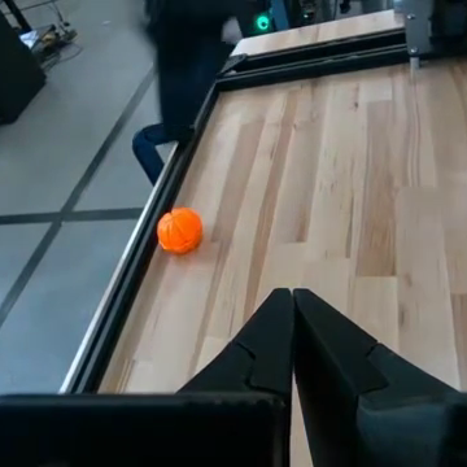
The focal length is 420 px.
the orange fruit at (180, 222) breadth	5 cm.
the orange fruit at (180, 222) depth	47 cm.
